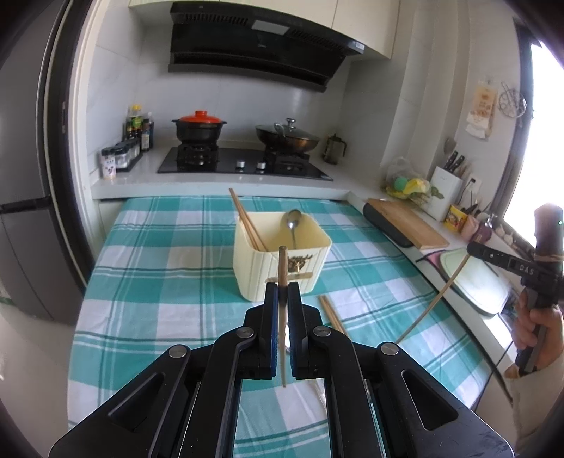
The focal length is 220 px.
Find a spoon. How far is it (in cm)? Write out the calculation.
Pixel: (292, 218)
Edges: (293, 209), (293, 243)
Apparent span = 243 - 209 = 34 px
True span ≈ 7.3 cm
Depth = focal length × true span / apparent span = 220 × 7.3 / 34 = 47.2 cm
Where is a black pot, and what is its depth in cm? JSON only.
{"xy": [286, 138], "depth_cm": 84.8}
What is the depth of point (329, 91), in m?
1.12
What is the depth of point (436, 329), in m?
0.39
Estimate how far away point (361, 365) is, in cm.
6.3
